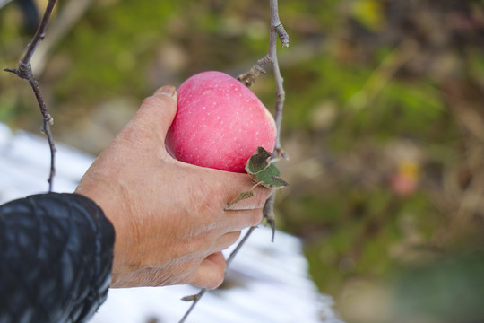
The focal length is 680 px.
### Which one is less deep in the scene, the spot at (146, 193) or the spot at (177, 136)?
Should be the spot at (146, 193).

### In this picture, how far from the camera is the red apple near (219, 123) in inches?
The camera is 19.8 inches from the red apple near (219, 123).

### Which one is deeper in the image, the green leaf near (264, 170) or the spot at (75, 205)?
It's the green leaf near (264, 170).

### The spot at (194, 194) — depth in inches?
17.7 inches.

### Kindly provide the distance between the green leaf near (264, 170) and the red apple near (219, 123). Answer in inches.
It's about 2.5 inches.

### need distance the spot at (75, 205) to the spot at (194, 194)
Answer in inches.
It's about 3.4 inches.

